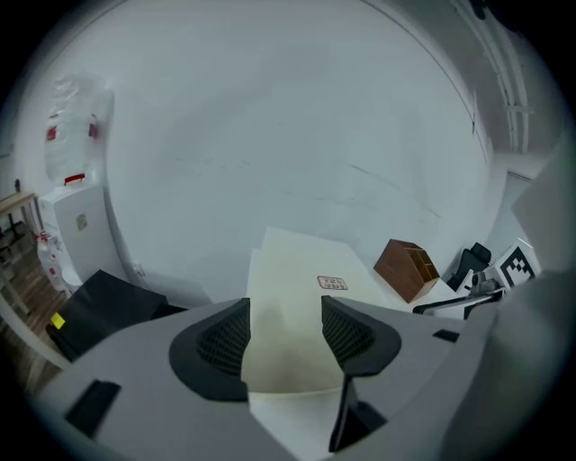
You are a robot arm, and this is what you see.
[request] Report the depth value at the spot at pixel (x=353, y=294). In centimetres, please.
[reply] 15.0 centimetres
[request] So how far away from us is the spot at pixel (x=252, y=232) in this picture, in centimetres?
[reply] 55.4 centimetres
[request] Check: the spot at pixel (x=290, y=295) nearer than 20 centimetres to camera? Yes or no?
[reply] yes
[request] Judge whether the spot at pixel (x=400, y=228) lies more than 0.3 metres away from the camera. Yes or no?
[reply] yes
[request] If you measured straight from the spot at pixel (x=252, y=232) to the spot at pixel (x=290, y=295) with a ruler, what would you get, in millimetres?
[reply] 449 millimetres
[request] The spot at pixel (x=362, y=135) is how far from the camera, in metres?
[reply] 0.448 metres
